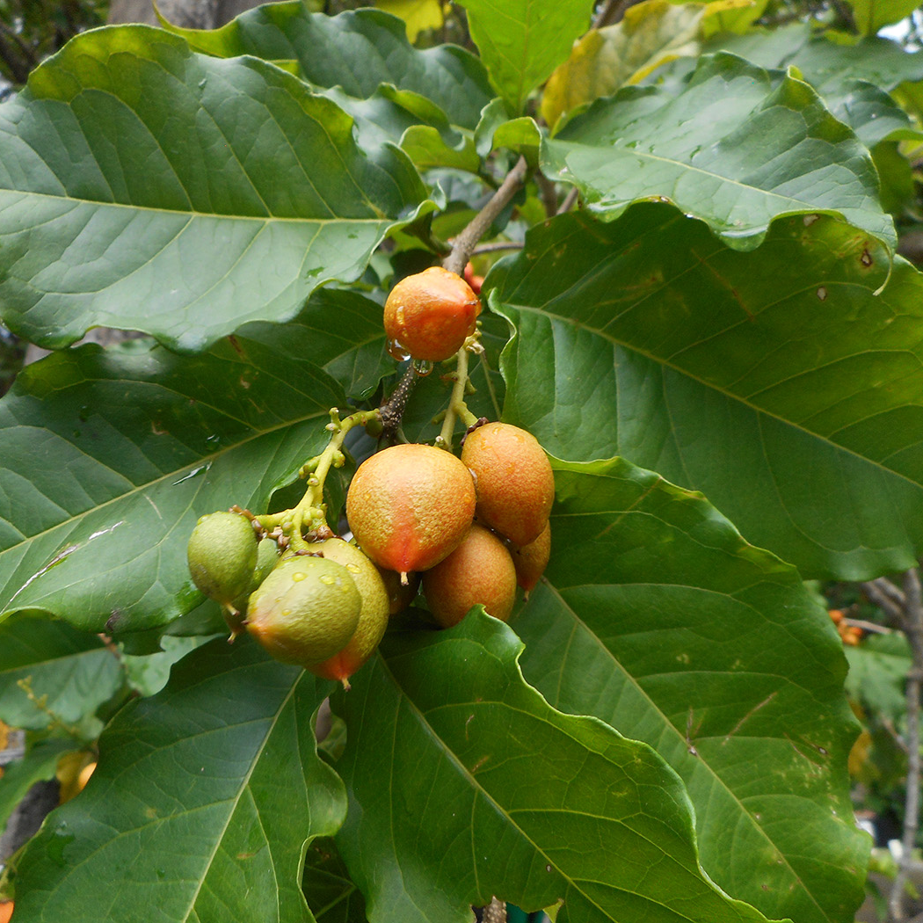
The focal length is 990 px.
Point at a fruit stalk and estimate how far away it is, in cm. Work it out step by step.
Pixel: (316, 480)
Edges: (289, 545), (359, 410)
Span in the image = √((359 - 289)² + (545 - 410)²) = 152 px
Physical span ≈ 2.7 cm
Depth = focal length × physical span / span in the image = 990 × 2.7 / 152 = 17.6 cm
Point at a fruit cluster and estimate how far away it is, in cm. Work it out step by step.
Pixel: (390, 516)
Edges: (265, 645), (483, 424)
Span in the image = √((483 - 265)² + (645 - 424)²) = 310 px
Physical span ≈ 5.3 cm
Depth = focal length × physical span / span in the image = 990 × 5.3 / 310 = 16.9 cm
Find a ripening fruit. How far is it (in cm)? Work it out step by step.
Pixel: (364, 619)
Edges: (345, 688), (359, 551)
Span in the image = √((359 - 345)² + (688 - 551)²) = 138 px
Physical span ≈ 2.3 cm
Depth = focal length × physical span / span in the image = 990 × 2.3 / 138 = 16.5 cm
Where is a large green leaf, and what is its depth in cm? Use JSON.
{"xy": [148, 188], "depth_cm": 20.7}
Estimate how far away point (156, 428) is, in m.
0.205
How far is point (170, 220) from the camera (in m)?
0.209
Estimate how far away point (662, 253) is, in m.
0.209
